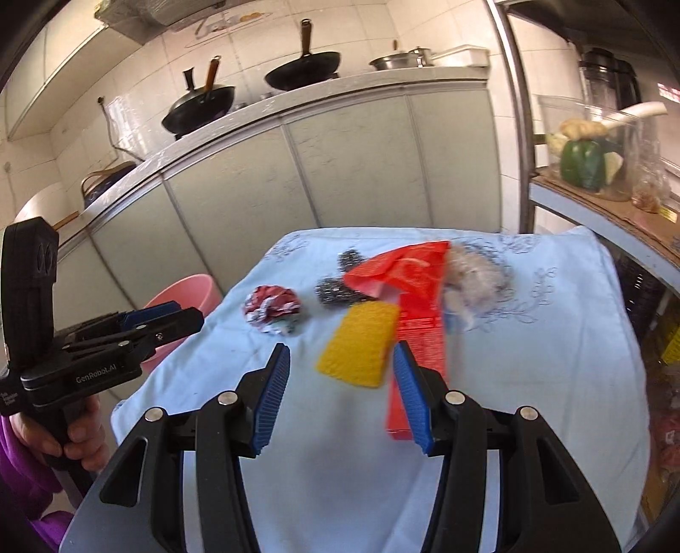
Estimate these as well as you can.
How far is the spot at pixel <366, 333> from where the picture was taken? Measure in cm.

22 cm

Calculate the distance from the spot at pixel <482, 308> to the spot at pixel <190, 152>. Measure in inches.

31 in

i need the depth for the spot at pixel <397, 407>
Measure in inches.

6 in

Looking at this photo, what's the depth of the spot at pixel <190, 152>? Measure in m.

0.60 m

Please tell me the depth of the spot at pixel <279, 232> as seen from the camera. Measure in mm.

801 mm

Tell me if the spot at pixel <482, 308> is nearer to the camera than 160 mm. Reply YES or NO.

NO

